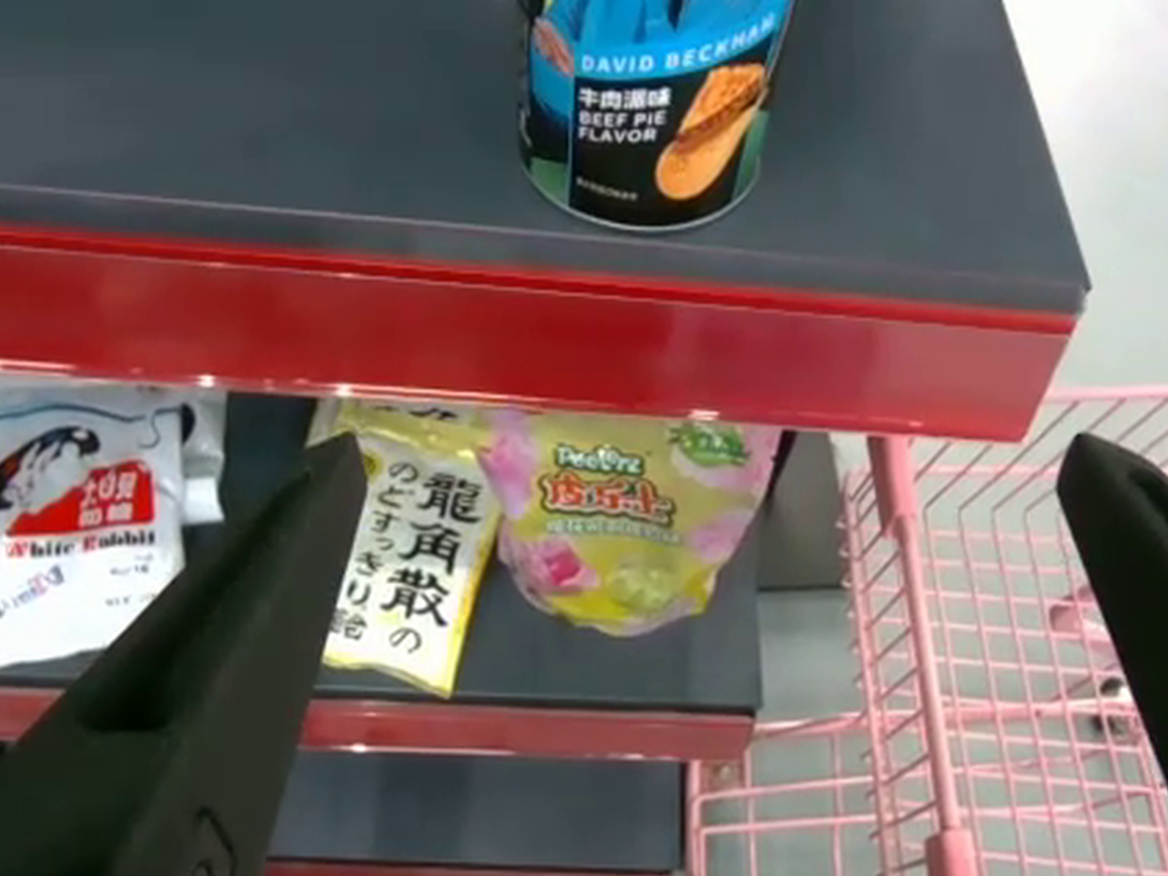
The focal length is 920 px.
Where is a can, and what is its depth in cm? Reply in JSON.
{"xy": [650, 70], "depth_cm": 19.4}
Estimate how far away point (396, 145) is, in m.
0.24
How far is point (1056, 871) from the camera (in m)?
1.03
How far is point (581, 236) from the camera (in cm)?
22.8
